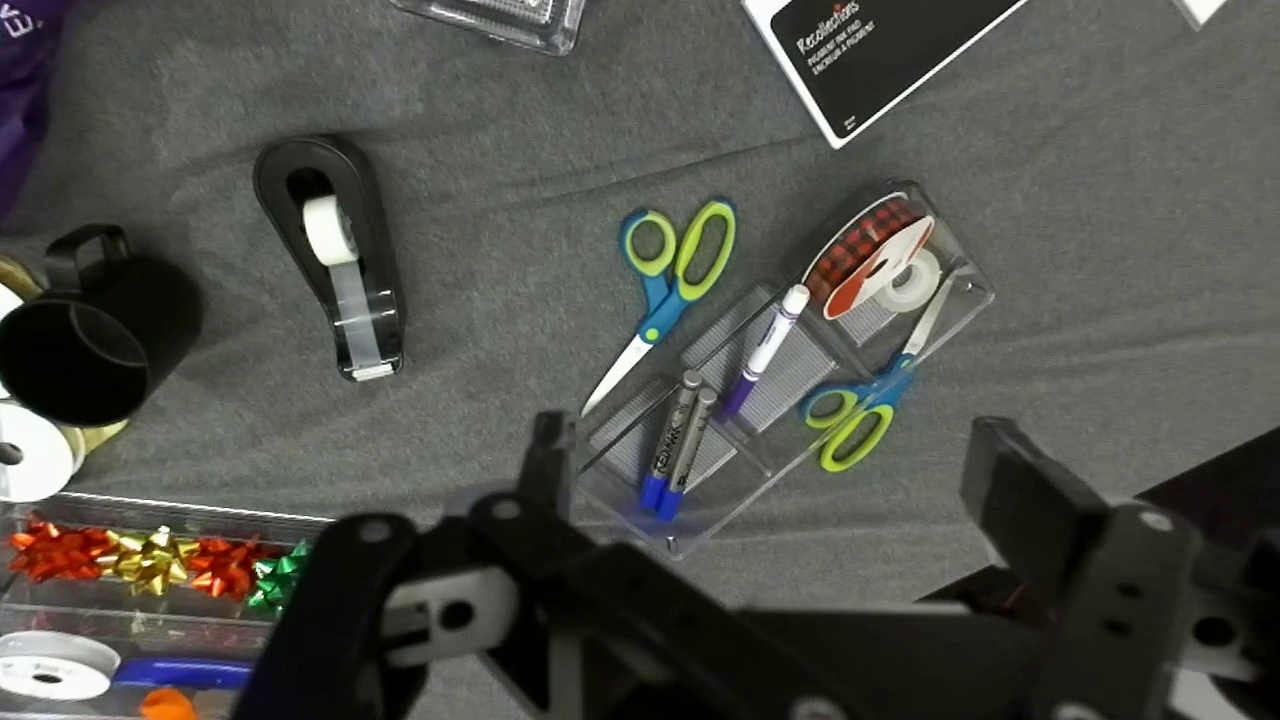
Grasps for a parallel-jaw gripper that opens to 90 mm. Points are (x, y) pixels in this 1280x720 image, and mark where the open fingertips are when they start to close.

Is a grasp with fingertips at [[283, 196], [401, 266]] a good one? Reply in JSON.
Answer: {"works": false, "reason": "finger_hits_object"}

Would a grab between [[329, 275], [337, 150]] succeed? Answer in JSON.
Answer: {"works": false, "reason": "too_narrow"}

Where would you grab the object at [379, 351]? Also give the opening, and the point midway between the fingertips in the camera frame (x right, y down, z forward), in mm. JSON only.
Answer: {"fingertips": [[288, 267], [410, 242]], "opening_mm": 82, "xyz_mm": [-196, -74, 496]}

